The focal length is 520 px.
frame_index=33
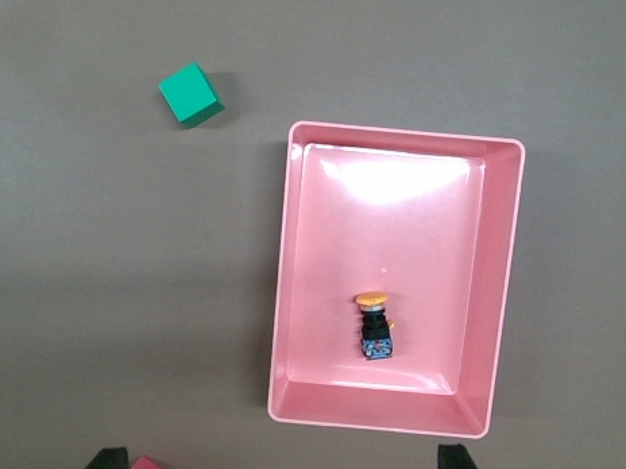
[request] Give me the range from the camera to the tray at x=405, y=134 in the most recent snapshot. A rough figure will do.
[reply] 544mm
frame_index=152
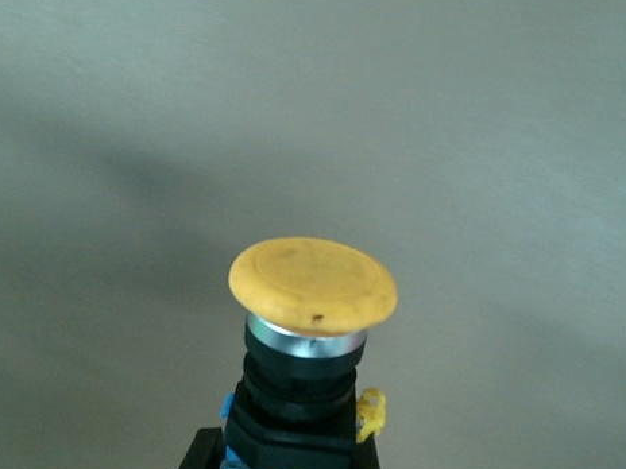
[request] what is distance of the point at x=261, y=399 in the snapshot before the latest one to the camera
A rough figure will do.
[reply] 660mm
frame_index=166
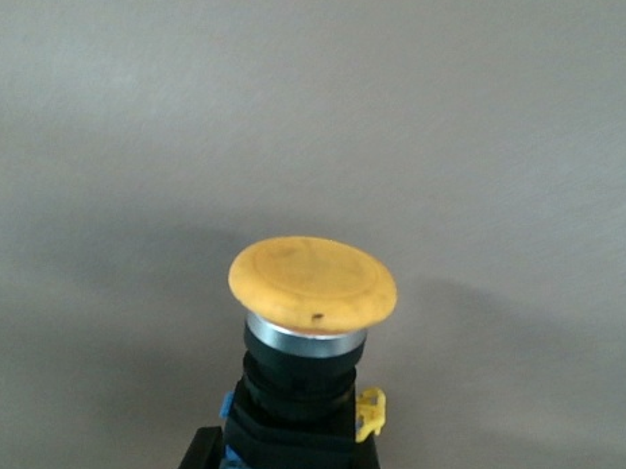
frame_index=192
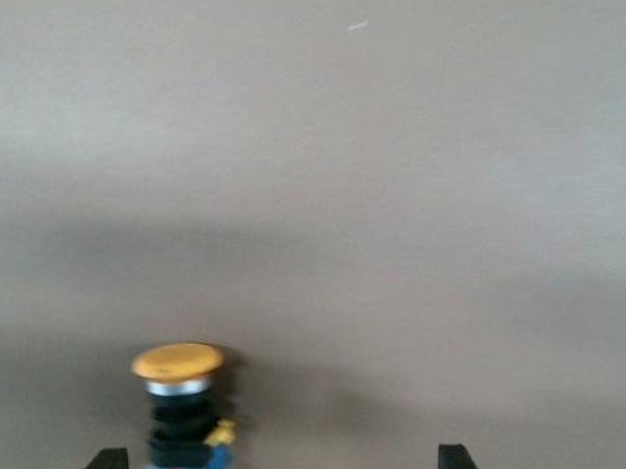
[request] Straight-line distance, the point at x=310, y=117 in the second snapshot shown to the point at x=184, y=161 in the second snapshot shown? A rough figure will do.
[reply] 83mm
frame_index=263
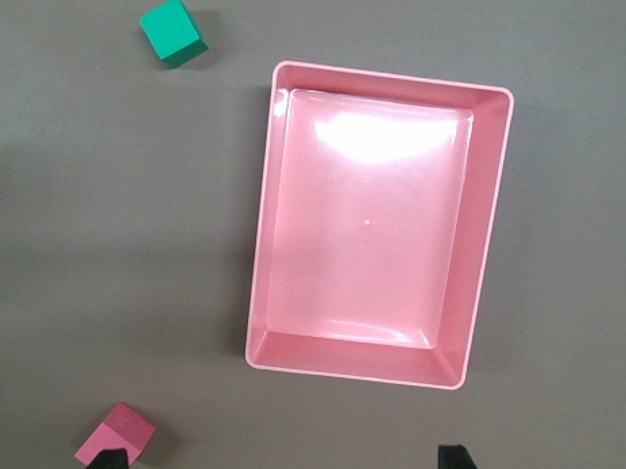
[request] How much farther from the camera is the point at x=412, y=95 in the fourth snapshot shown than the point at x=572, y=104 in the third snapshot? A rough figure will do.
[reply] 50mm
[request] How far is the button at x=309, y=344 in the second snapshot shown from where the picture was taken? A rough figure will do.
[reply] 118mm
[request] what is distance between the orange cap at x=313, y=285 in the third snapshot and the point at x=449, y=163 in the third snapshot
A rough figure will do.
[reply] 104mm
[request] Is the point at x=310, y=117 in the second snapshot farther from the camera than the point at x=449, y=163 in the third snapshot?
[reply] yes
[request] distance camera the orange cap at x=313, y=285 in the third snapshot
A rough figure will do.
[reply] 123mm
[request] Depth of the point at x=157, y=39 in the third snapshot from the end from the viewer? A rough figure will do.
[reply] 226mm
